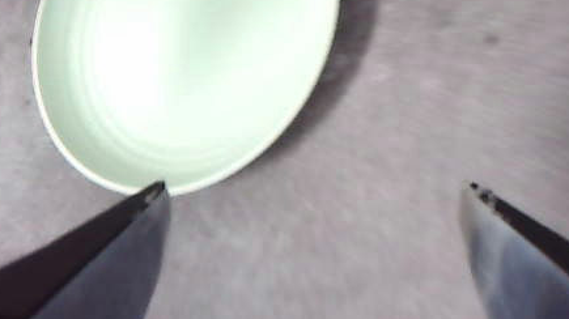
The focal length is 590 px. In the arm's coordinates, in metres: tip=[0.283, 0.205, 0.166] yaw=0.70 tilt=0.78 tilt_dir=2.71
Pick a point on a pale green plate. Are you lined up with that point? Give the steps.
Pale green plate: at (189, 7)
Going straight down, the gripper lands at: (448, 238)
Offset right in the picture ≈ -0.143 m
Offset up in the picture ≈ 0.133 m
Picture right, in the arm's axes = (cos(yaw), sin(yaw)) = (cos(0.70), sin(0.70)) = (0.765, 0.644)
Picture up, in the arm's axes = (-sin(yaw), cos(yaw)) = (-0.644, 0.765)
Move = offset right · picture right + offset up · picture up = -0.143 · (0.765, 0.644) + 0.133 · (-0.644, 0.765) = (-0.195, 0.010) m
Goal = tip + move = (0.283, 0.205) + (-0.195, 0.010) = (0.088, 0.215) m
Length of the move = √((-0.195)² + 0.010²) = 0.195 m
Lined up (within 0.02 m)? 0.195 ≥ 0.02, so no
